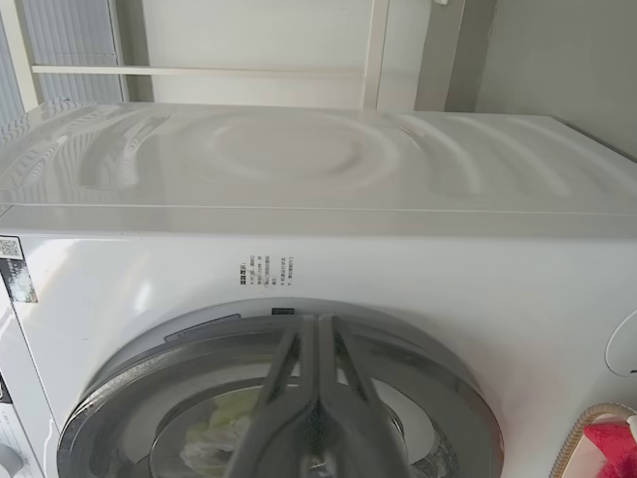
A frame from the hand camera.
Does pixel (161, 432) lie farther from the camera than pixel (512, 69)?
No.
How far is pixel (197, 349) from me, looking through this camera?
38.7 centimeters.
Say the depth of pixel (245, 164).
52.7 centimeters.
